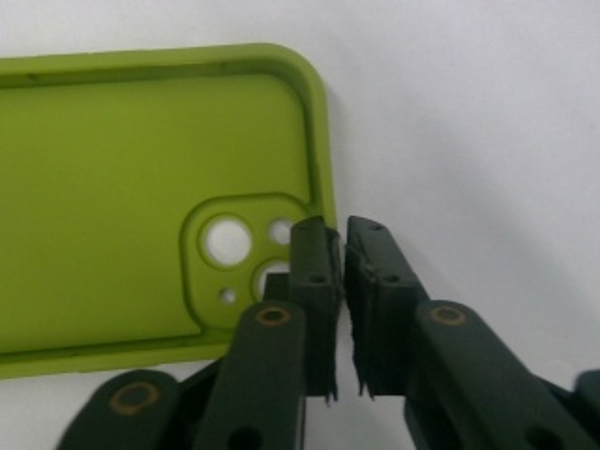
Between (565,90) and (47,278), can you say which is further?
(565,90)

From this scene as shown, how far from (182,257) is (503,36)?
0.357 feet

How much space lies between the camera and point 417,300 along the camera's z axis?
72 mm

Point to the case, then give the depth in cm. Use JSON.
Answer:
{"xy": [90, 188], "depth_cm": 9.0}

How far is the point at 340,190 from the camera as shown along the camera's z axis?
0.12 m

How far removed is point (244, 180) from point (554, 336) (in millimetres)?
101

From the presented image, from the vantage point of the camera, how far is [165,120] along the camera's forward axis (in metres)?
0.09

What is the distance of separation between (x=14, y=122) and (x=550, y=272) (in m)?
0.14

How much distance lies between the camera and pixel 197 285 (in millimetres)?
93

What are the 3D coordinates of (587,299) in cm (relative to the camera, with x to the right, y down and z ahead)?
(8.5, 2.2, 12.0)

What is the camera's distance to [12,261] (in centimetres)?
9.1

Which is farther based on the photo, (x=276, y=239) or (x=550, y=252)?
(x=550, y=252)

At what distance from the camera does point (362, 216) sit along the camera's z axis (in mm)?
115

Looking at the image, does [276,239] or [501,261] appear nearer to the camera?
[276,239]

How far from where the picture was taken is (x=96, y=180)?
9.0cm

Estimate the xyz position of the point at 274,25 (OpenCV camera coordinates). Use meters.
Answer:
(-0.007, -0.055, 0.113)

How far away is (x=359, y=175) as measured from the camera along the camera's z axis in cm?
11.5
